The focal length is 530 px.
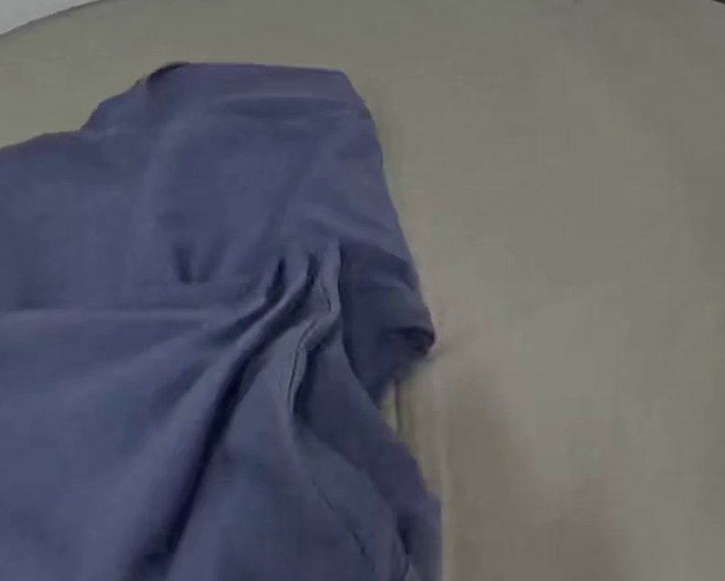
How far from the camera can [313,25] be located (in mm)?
510

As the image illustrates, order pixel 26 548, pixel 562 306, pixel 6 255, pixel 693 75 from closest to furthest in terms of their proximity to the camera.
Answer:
pixel 26 548 < pixel 562 306 < pixel 6 255 < pixel 693 75

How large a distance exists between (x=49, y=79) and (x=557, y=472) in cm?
62.2

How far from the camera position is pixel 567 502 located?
164 mm

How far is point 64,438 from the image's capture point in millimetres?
181

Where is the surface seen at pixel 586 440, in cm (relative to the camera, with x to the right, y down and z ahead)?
(8.4, 5.3, 18.0)

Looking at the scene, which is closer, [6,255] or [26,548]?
[26,548]

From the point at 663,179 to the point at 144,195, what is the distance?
0.301 meters

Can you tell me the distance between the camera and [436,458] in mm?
178

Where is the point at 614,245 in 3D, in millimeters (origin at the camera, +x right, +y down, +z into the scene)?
(127, -25, 249)

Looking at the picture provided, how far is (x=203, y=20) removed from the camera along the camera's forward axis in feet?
1.911

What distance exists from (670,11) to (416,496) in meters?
0.658

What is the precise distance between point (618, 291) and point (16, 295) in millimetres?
301

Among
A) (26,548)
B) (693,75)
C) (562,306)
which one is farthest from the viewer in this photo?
(693,75)

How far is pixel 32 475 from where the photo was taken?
0.172 m

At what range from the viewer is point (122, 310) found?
212mm

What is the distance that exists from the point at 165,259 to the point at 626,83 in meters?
0.369

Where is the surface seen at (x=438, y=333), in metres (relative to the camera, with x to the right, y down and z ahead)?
(0.032, 0.017, 0.216)

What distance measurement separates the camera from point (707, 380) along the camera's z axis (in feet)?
0.635

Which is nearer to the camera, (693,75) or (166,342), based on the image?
(166,342)

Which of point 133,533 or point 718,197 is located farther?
point 718,197

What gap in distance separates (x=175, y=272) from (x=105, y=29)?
612 mm

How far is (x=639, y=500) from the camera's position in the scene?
0.162 metres
